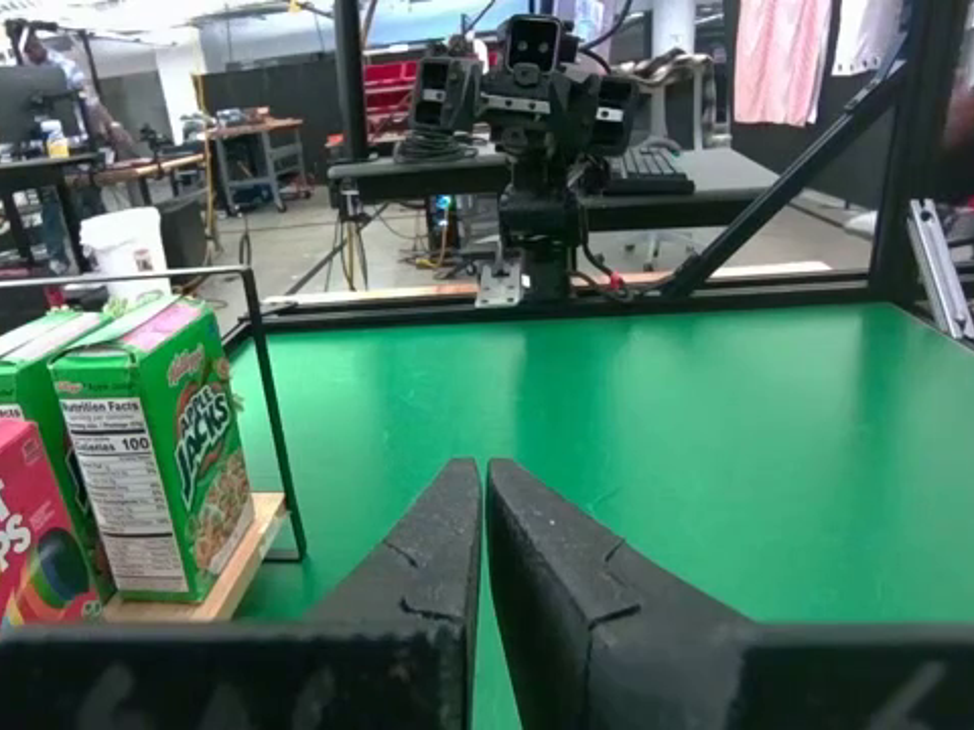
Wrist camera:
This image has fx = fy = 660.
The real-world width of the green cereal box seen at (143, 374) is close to 8 cm.
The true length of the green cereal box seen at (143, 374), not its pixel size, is 13 cm.
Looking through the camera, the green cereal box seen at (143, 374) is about 26 cm away.
